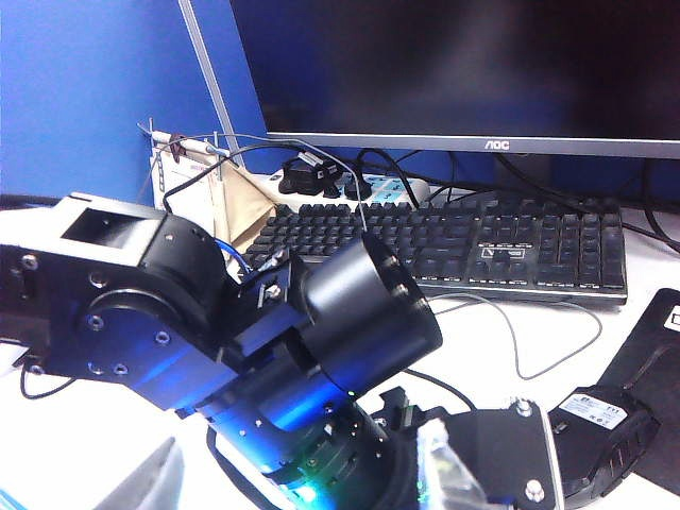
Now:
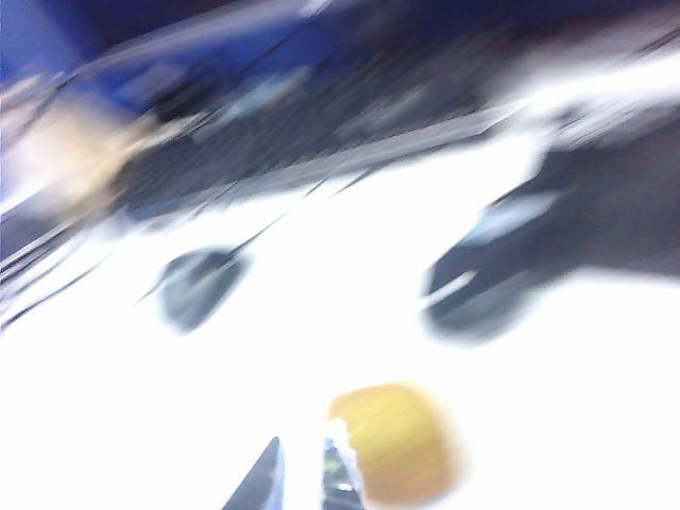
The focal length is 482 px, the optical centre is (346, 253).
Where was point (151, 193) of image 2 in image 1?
hidden
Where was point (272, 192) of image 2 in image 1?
hidden
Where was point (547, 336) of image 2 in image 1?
out of view
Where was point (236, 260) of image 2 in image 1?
hidden
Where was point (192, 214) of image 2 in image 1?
hidden
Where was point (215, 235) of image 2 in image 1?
hidden
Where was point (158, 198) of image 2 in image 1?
hidden
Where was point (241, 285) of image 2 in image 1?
hidden
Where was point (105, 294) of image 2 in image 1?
hidden
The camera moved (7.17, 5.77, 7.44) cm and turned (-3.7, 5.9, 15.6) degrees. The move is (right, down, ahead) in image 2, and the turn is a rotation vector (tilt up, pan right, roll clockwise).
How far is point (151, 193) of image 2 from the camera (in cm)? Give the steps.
In image 1: hidden, so can't triangulate
Depth ≈ 50.5 cm
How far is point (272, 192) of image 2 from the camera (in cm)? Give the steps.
In image 1: hidden, so can't triangulate
Depth ≈ 46.5 cm
